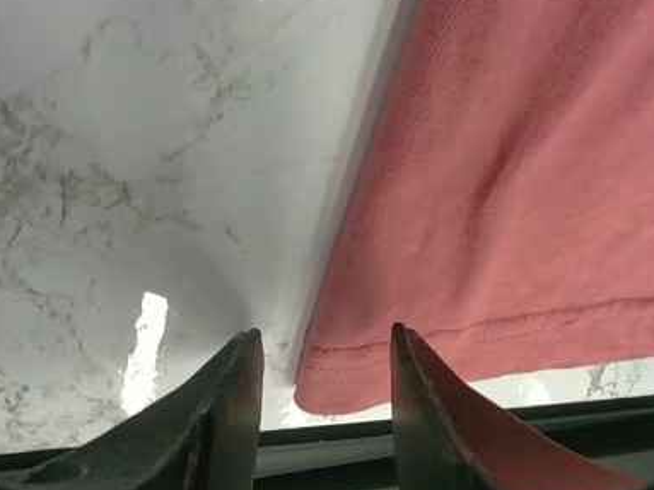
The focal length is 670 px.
Query: How far does the spot at pixel <579, 33> lie from the point of view of this shot?
Result: Roughly 13.1 centimeters.
Query: What's the camera depth reading for the spot at pixel <197, 111>?
Result: Roughly 11.5 centimeters.
Query: Tell me: the spot at pixel <21, 185> or the spot at pixel <422, 190>, which is nearer the camera?
Result: The spot at pixel <21, 185>.
